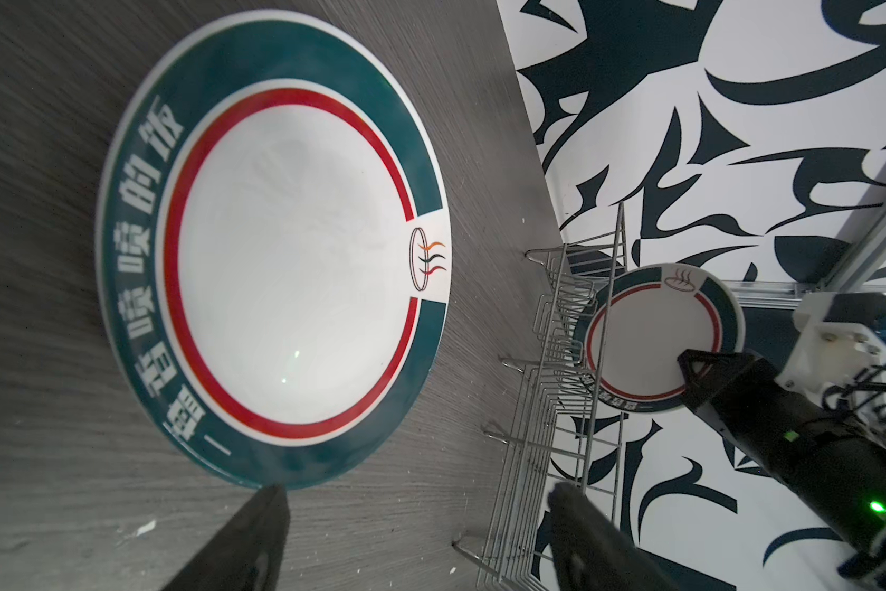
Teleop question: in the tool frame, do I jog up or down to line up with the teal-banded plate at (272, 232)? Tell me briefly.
It's up.
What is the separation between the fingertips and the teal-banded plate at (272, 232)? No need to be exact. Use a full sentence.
Measured from the fingertips, the teal-banded plate at (272, 232) is 126 mm away.
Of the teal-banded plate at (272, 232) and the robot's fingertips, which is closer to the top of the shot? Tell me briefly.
The teal-banded plate at (272, 232) is nearer the top of the shot than the robot's fingertips.
